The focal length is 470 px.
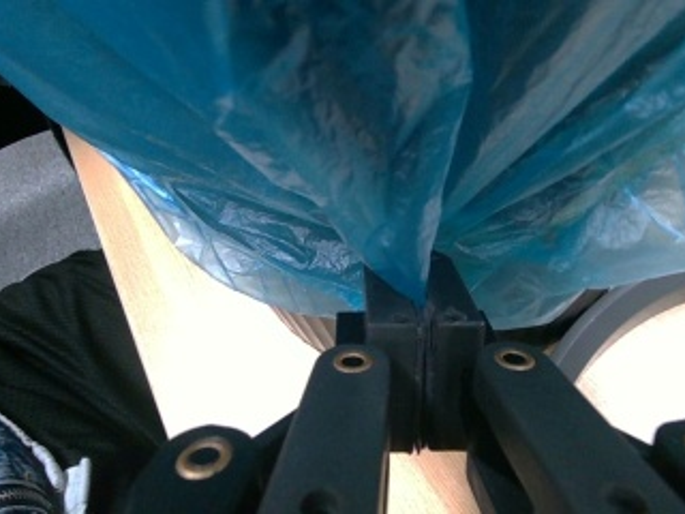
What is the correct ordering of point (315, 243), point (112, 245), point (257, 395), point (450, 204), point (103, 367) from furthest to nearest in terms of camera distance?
point (103, 367), point (112, 245), point (257, 395), point (315, 243), point (450, 204)

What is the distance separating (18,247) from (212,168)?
1450 millimetres

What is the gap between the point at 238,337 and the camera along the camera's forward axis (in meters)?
0.226

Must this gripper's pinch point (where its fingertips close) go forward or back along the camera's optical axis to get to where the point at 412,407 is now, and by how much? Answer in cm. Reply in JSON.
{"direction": "back", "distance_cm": 2.9}

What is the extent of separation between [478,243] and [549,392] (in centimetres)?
5.2

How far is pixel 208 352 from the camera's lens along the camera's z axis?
0.225 metres

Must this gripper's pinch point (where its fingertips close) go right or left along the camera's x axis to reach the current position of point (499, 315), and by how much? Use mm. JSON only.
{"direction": "right", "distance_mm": 35}

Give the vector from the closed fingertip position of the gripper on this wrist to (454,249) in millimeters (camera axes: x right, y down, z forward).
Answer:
(13, -10, 0)

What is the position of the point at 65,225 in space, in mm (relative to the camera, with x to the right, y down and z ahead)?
(-758, -85, 1303)

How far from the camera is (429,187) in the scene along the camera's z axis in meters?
0.079

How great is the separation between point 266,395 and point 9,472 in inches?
6.06

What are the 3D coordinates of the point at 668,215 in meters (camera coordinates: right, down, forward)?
(0.076, -0.010, 0.103)

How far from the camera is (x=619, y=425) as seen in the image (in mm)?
169

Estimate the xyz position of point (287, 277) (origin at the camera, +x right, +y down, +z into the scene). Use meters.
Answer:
(-0.014, 0.005, 0.124)

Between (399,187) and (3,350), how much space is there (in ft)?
1.131

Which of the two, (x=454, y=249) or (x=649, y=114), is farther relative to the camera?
(x=454, y=249)

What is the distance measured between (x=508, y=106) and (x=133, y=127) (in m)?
0.074

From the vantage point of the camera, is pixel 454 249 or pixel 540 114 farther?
pixel 454 249

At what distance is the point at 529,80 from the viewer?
0.228 feet

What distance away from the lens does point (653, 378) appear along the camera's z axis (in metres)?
0.176

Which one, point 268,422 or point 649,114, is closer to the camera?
point 649,114

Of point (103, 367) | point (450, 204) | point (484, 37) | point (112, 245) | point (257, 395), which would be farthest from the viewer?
point (103, 367)

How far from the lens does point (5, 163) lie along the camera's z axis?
1.533 m

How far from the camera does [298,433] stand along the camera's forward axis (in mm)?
59

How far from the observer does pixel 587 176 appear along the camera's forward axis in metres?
0.088

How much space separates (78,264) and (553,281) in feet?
1.251

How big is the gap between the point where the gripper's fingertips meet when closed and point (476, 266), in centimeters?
2.3
